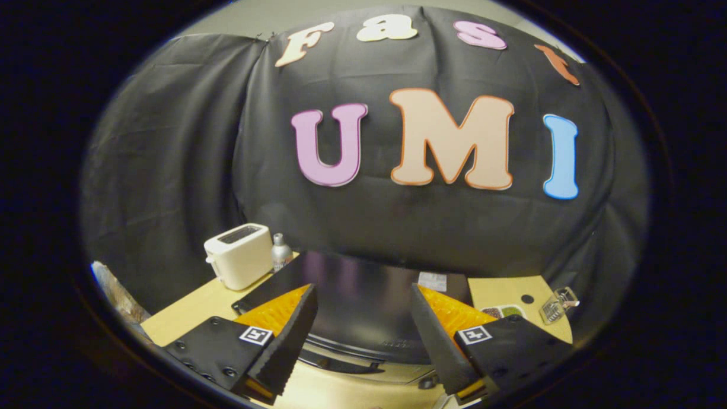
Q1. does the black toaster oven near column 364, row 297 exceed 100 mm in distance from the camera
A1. Yes

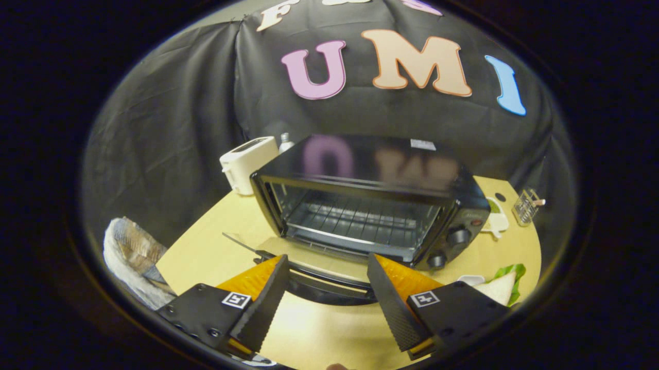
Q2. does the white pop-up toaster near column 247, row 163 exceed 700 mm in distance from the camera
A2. No

